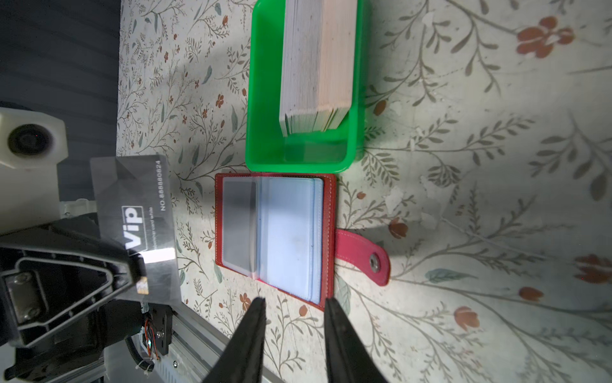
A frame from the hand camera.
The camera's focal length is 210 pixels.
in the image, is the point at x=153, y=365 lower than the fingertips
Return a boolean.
True
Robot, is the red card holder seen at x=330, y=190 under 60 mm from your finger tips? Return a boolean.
False
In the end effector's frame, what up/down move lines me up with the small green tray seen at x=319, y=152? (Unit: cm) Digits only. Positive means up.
3.0
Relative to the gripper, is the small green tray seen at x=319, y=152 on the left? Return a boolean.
False
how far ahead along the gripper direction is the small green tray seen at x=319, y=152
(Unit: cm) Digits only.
11.4
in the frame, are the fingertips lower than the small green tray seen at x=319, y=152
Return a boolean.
True
